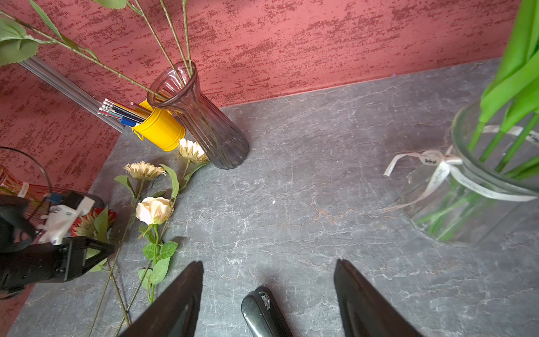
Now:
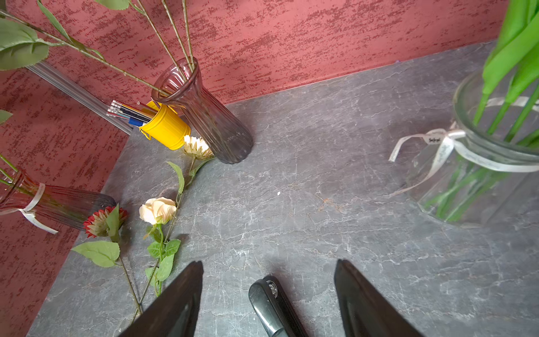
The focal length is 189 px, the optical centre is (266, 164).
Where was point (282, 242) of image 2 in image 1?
[276, 253]
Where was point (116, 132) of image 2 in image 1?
[107, 130]
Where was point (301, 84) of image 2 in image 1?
[298, 91]
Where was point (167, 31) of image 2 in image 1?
[164, 31]
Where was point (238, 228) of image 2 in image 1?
[232, 236]
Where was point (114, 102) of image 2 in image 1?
[106, 100]
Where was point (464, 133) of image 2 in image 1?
[461, 161]
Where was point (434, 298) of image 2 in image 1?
[424, 315]
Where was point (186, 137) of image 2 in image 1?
[182, 141]
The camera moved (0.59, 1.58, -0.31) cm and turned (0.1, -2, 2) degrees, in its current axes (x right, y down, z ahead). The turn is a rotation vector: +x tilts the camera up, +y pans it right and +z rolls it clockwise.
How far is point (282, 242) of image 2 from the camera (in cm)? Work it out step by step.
Same point in image 1: (276, 253)
Lens distortion: small, but non-square pixels can throw off triangulation
Estimated depth: about 34.4 cm
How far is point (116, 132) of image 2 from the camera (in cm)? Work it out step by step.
Same point in image 1: (107, 130)
Lens distortion: small
With the camera's turn undone = (107, 130) rotated by (-0.1, 2, -2) degrees = (117, 137)
Parallax in y = 137 - 132 = 5 px, too small to triangulate
Estimated depth: about 77.5 cm
